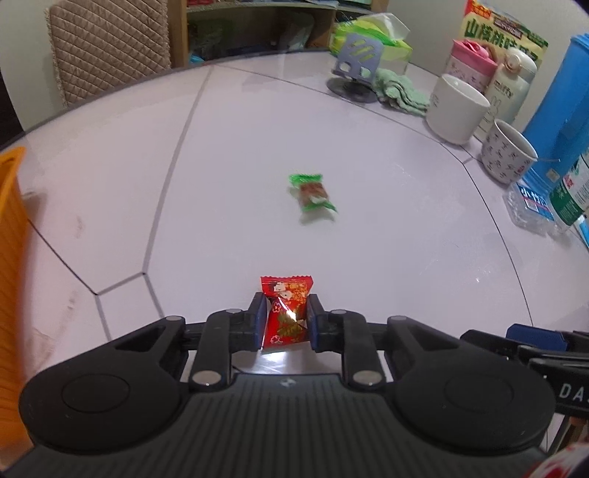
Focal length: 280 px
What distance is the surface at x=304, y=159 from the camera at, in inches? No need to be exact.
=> 11 in
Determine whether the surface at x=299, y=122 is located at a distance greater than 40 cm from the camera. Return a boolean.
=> false
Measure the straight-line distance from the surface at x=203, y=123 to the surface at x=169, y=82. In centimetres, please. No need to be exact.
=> 15 cm
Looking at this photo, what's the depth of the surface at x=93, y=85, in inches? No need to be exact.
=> 27 in
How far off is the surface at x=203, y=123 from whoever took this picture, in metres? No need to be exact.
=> 0.30 m
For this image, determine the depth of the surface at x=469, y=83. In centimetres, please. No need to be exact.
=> 34 cm
